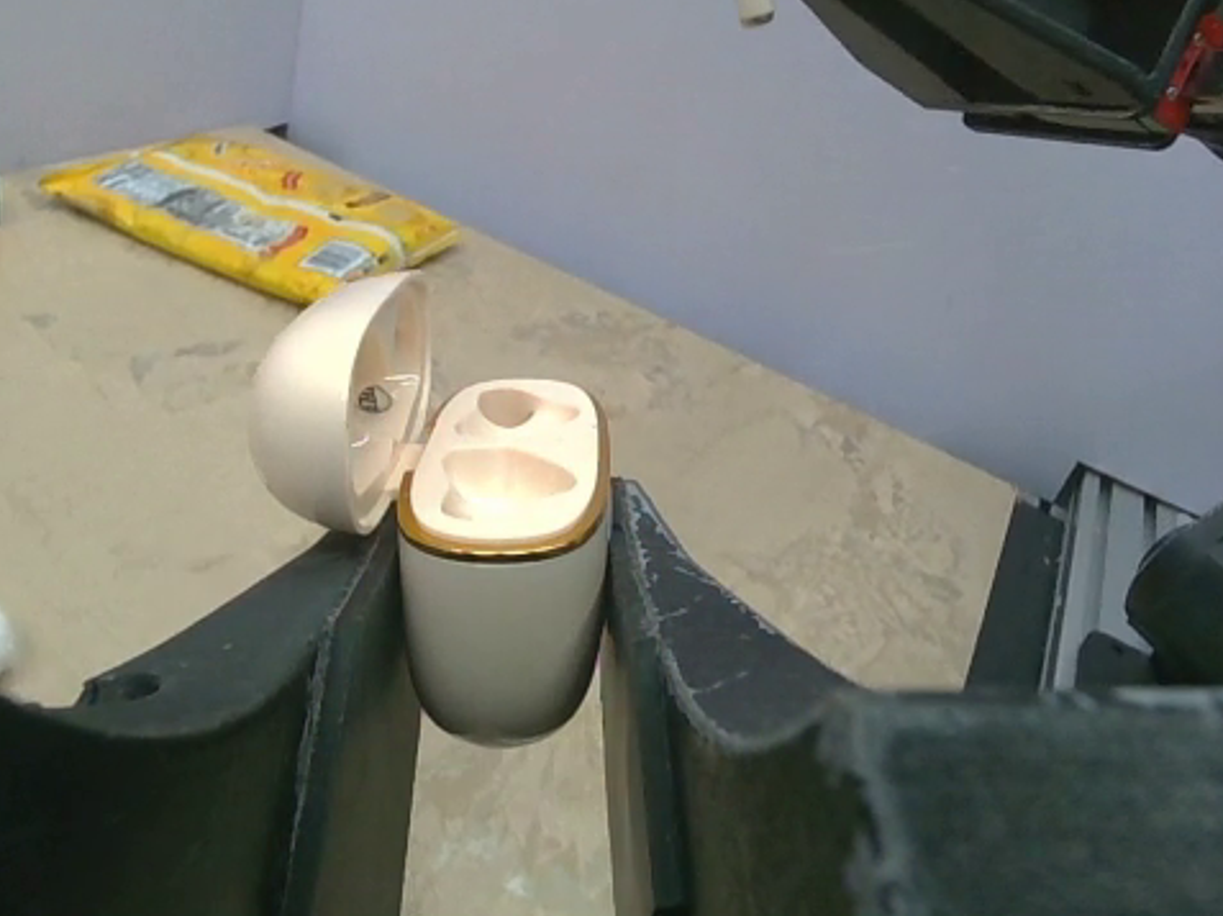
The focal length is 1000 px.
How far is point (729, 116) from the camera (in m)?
0.73
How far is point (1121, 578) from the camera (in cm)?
58.8
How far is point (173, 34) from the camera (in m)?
0.79
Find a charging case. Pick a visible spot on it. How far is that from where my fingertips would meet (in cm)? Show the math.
Where the fingertips would meet: at (514, 512), depth ≈ 14.8 cm
Charging case: at (498, 486), depth ≈ 11.7 cm
Ahead = object depth - fingertip depth = 11.7 - 14.8 = -3.1 cm
Right of the fingertips ≈ 0.0 cm
Down from the fingertips ≈ -0.8 cm
Distance = sqrt(ahead^2 + right^2 + down^2) = sqrt((-3.1)^2 + 0.0^2 + (-0.8)^2) = 3.2 cm
